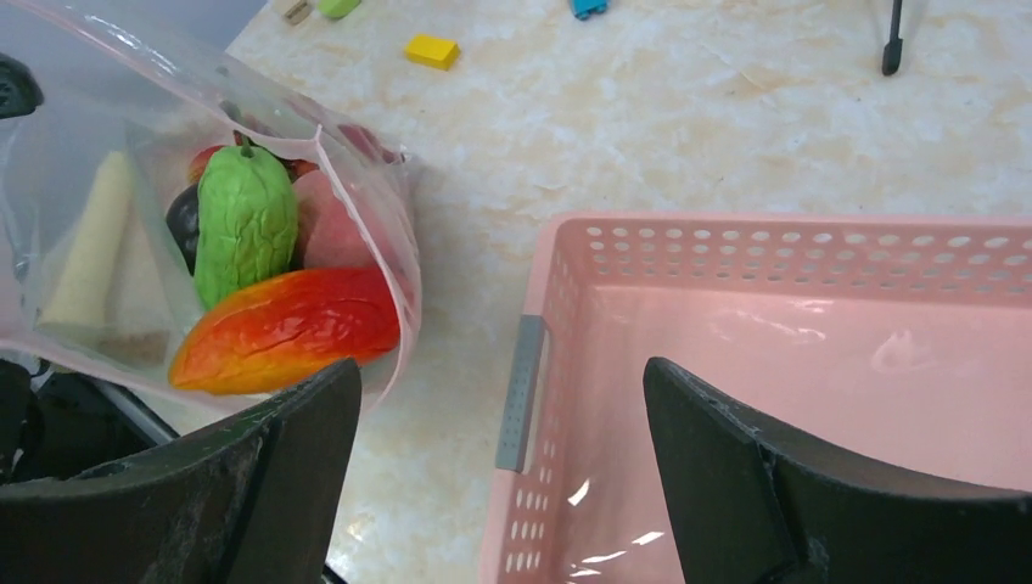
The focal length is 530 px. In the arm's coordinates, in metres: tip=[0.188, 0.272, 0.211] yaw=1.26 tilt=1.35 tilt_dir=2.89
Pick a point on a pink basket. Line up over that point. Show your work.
Pink basket: at (851, 319)
Spot straight below the gripper: (589, 473)
Gap right in the picture ≈ 0.164 m
Gap up in the picture ≈ 0.082 m
Picture right, in the arm's axes = (cos(yaw), sin(yaw)) = (cos(1.26), sin(1.26)) = (0.306, 0.952)
Picture up, in the arm's axes = (-sin(yaw), cos(yaw)) = (-0.952, 0.306)
Move = gap right × picture right + gap up × picture up = 0.164 × (0.306, 0.952) + 0.082 × (-0.952, 0.306) = (-0.028, 0.181) m
Target = tip + move = (0.188, 0.272) + (-0.028, 0.181) = (0.160, 0.453) m
Distance to move = √((-0.028)² + 0.181²) = 0.183 m
Lined up before moving (within 0.02 m)? 0.183 ≥ 0.02, so no
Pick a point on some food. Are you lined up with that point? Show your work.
Food: at (245, 191)
Spot straight below the gripper: (589, 473)
Gap right in the picture ≈ -0.122 m
Gap up in the picture ≈ 0.096 m
Picture right, in the arm's axes = (cos(yaw), sin(yaw)) = (cos(1.26), sin(1.26)) = (0.306, 0.952)
Picture up, in the arm's axes = (-sin(yaw), cos(yaw)) = (-0.952, 0.306)
Move = gap right × picture right + gap up × picture up = -0.122 × (0.306, 0.952) + 0.096 × (-0.952, 0.306) = (-0.129, -0.087) m
Target = tip + move = (0.188, 0.272) + (-0.129, -0.087) = (0.059, 0.185) m
Distance to move = √((-0.129)² + (-0.087)²) = 0.156 m
Lined up (within 0.02 m)? 0.156 ≥ 0.02, so no
